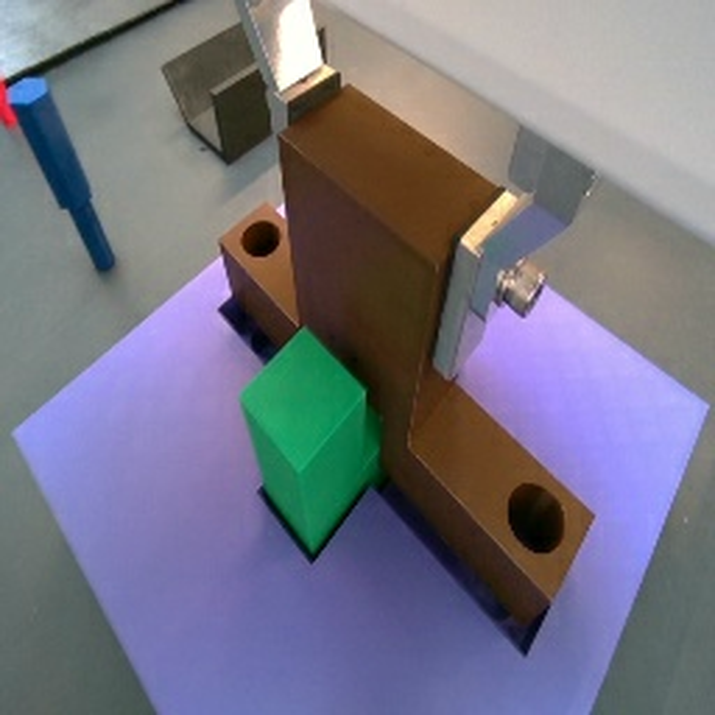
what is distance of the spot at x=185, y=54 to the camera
38.6 centimeters.
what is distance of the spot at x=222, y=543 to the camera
17.5 centimeters.
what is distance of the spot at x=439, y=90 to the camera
42.9 centimeters.
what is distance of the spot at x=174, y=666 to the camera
15.5 centimeters.
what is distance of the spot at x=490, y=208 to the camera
11.7 centimeters.
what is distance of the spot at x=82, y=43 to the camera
45.8 centimeters.
